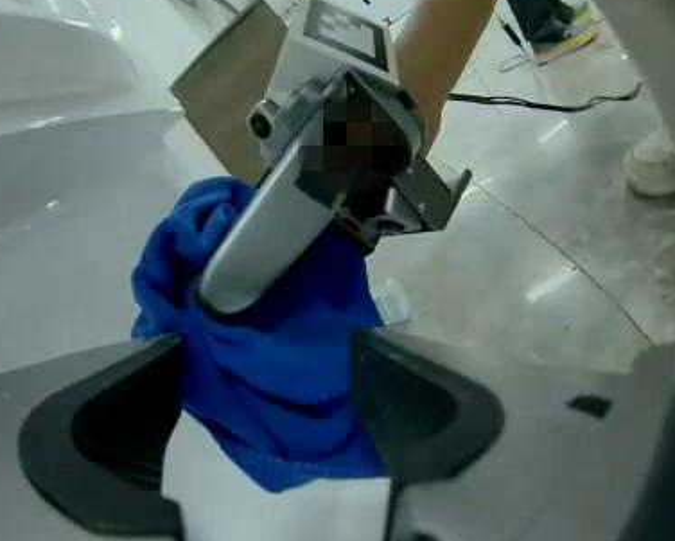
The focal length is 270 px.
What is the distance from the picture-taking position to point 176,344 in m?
0.075

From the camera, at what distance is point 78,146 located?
0.334ft

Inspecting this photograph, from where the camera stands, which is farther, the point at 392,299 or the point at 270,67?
the point at 270,67

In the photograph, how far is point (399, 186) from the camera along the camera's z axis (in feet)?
0.489

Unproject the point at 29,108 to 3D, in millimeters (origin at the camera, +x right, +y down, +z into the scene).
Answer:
(-142, -69, 59)

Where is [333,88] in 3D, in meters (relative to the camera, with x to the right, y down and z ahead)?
(0.002, -0.084, 0.110)

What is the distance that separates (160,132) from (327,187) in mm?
180

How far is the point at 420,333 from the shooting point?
15.88 inches

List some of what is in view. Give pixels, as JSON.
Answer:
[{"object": "cloth", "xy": [279, 372]}]

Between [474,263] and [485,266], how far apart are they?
0.021 metres

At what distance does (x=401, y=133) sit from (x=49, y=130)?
182mm

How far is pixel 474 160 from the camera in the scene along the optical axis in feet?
2.132

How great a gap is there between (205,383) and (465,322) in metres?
0.352

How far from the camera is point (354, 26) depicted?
0.378 feet

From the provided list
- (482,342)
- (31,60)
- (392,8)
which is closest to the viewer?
(31,60)

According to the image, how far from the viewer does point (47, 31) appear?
4.8 cm

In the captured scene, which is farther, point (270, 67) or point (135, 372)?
point (270, 67)

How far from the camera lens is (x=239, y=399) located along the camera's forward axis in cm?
10.1
